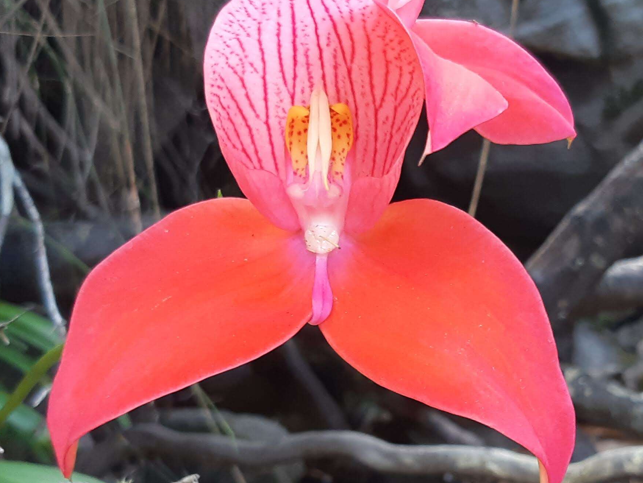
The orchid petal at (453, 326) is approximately 0.031 meters in width.
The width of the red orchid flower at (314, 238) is 0.092 meters.
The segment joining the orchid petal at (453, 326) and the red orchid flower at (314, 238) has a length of 0.029 meters.
